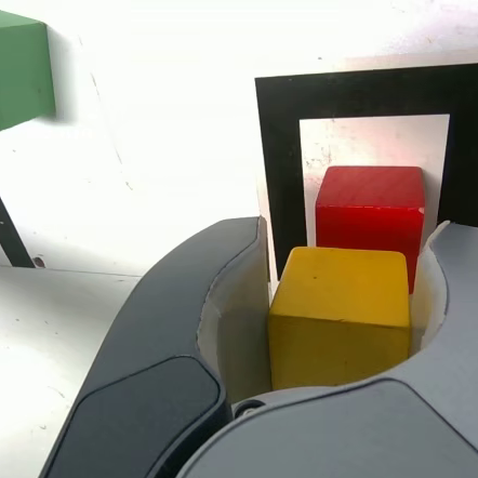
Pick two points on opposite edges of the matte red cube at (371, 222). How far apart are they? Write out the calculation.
True size ≈ 4.1 cm
Endpoints: (315, 212), (422, 231)
Size in pixels = √((422 − 315)² + (231 − 212)²) = 109 px
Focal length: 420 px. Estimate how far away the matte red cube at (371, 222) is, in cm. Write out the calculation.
Distance = focal length × true size / size in pixels = 420 × 4.1 / 109 = 15.8 cm
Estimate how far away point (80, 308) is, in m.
0.295
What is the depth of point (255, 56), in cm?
17.5
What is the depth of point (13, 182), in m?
0.246
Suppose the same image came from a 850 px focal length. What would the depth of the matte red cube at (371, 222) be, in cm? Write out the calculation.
Distance = focal length × true size / size in pixels = 850 × 4.1 / 109 = 32.0 cm
